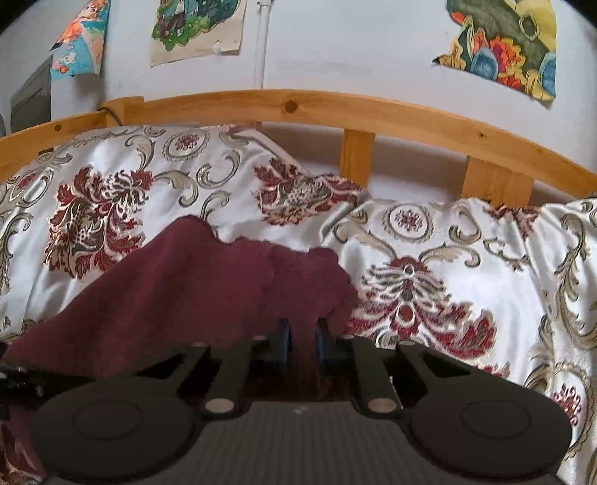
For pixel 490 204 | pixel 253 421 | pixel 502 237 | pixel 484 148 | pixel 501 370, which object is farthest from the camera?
pixel 490 204

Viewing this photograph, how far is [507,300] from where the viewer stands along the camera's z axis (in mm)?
191

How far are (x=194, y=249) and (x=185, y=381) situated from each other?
17.1 centimetres

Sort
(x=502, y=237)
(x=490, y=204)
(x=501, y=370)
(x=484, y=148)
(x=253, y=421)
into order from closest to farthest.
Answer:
1. (x=253, y=421)
2. (x=501, y=370)
3. (x=502, y=237)
4. (x=484, y=148)
5. (x=490, y=204)

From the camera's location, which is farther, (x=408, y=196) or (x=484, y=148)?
(x=408, y=196)

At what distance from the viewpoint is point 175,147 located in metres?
0.353

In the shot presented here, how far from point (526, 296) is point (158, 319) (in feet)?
0.965

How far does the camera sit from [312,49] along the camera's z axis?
1.233 ft

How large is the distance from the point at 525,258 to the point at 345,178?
0.262 m

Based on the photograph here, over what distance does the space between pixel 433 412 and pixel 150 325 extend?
160 mm

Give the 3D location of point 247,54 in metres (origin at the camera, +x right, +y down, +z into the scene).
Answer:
(-0.102, -0.384, 0.408)

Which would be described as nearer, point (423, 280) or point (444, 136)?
point (423, 280)

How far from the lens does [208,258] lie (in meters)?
0.213

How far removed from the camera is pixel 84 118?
39.7 centimetres

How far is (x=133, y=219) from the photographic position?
0.954ft

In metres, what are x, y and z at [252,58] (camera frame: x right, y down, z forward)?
(-0.094, -0.374, 0.411)

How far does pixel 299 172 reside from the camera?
0.411 m

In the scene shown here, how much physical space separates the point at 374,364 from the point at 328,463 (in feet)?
0.138

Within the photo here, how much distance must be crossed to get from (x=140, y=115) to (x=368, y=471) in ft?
2.099

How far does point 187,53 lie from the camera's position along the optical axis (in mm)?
428

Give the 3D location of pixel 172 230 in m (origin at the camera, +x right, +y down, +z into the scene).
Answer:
(-0.119, -0.027, 0.234)

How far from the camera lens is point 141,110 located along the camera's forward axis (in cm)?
44.7
